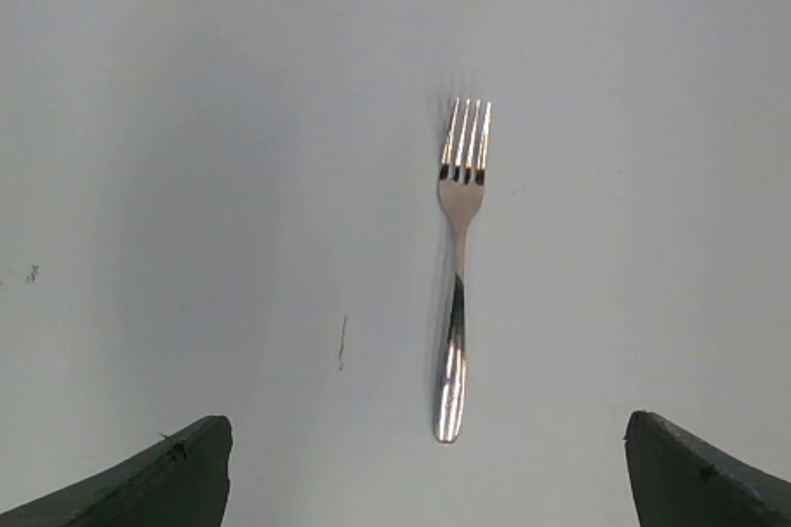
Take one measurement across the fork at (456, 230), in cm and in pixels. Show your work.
Actual span ≈ 17.0 cm
Edges: (437, 438), (469, 99)
Span in pixels = √((469 − 437)² + (438 − 99)²) = 341 px
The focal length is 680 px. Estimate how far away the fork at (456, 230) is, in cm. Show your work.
Depth = focal length × actual span ÷ span in pixels = 680 × 17.0 ÷ 341 = 33.9 cm
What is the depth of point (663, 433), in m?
0.13
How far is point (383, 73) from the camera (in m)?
0.33
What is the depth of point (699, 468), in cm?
11.1
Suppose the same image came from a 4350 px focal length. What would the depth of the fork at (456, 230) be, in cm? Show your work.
Depth = focal length × actual span ÷ span in pixels = 4350 × 17.0 ÷ 341 = 216.9 cm
